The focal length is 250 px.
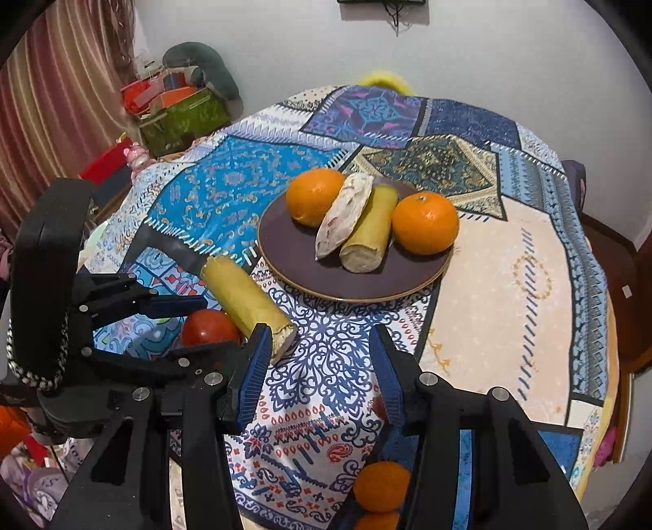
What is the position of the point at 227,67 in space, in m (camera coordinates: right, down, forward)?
(-0.550, -1.216, 1.075)

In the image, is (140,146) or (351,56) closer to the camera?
(140,146)

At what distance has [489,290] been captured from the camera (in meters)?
0.195

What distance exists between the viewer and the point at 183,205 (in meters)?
0.314

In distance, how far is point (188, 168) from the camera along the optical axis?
34.6 cm

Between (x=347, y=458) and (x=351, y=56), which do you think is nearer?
(x=347, y=458)

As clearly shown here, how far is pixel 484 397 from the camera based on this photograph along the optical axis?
65 millimetres

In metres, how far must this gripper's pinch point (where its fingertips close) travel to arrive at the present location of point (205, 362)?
0.077

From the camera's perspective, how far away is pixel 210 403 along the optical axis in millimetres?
63

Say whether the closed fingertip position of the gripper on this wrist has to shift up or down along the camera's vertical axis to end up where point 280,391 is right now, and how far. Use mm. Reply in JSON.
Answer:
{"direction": "down", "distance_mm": 52}

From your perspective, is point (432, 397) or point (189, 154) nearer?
point (432, 397)

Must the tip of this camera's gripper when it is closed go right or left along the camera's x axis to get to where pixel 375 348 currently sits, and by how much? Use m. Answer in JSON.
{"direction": "right", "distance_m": 0.024}

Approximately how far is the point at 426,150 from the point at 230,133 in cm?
37.4

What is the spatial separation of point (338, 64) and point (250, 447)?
4.719 ft

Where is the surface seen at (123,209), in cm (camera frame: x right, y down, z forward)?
(-34.2, -10.7, 33.4)

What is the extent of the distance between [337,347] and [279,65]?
1.493 m

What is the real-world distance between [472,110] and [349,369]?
1.819 ft

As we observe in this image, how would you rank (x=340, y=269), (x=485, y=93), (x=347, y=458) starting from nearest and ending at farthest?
(x=347, y=458)
(x=340, y=269)
(x=485, y=93)

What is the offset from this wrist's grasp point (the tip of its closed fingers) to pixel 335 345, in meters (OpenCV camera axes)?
(0.011, 0.021, 0.058)

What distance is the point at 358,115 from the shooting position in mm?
430

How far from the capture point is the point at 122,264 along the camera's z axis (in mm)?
297

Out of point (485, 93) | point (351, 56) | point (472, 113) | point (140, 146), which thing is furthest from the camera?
point (351, 56)

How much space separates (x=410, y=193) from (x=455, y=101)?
399 millimetres

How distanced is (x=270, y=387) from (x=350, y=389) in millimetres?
59

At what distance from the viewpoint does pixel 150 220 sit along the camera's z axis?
1.026ft

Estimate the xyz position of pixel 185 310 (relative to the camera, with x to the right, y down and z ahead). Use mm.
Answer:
(-107, 32, 181)

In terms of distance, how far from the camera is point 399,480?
0.349 ft
